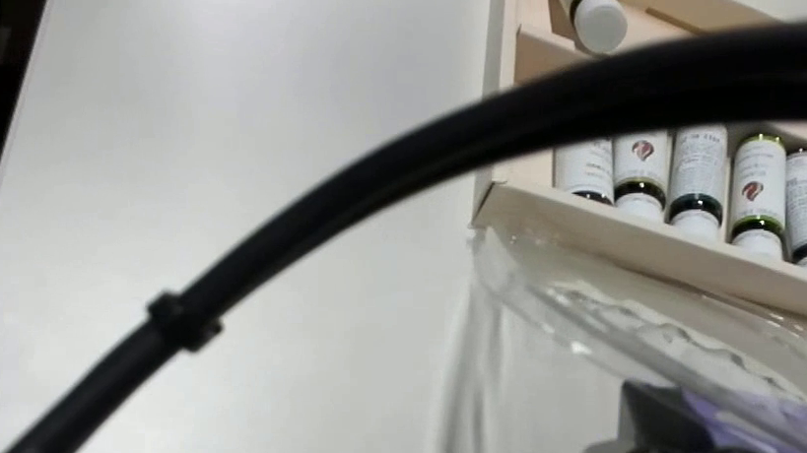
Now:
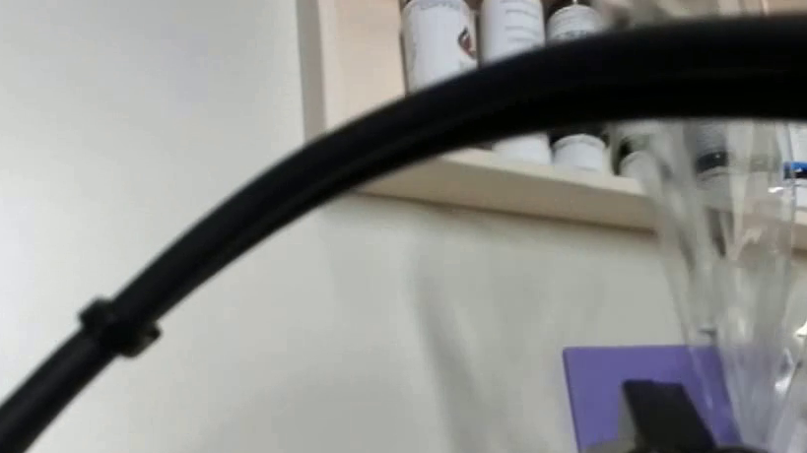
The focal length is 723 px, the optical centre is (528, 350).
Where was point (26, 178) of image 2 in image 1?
[286, 192]
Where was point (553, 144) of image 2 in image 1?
[673, 215]
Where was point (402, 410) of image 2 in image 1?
[524, 400]
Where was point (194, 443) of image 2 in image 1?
[364, 389]
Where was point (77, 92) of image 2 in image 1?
[328, 143]
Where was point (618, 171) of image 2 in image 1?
[731, 242]
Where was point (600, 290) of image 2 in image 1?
[705, 340]
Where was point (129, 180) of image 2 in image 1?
hidden
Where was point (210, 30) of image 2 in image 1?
[422, 113]
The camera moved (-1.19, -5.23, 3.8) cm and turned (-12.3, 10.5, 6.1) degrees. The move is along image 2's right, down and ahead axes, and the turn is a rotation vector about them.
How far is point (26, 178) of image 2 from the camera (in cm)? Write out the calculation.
Match in image 1: (286, 192)
Lens distortion: small
With the camera's turn undone = (286, 192) rotated by (12.3, -10.5, -6.1) degrees = (74, 35)
Disparity in y = 35 - 178 = -143 px
Pixels from centre = 35 - 350 = -315 px
Depth = (focal length · move down - pixels from centre · move ahead) / disparity = (723 · (-5.23) - (-315) · 3.8) / (-143) = (-3781.29 - (-1197)) / (-143) = -2584.29 / (-143) = 18.1 cm
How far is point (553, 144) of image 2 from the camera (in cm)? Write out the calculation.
Match in image 1: (673, 215)
Lens distortion: small
With the camera's turn undone = (673, 215) rotated by (12.3, -10.5, -6.1) degrees = (519, 40)
Disparity in y = 40 - 144 = -104 px
Pixels from centre = 40 - 350 = -310 px
Depth = (focal length · move down - pixels from centre · move ahead) / disparity = (723 · (-5.23) - (-310) · 3.8) / (-104) = (-3781.29 - (-1178)) / (-104) = -2603.29 / (-104) = 25.0 cm
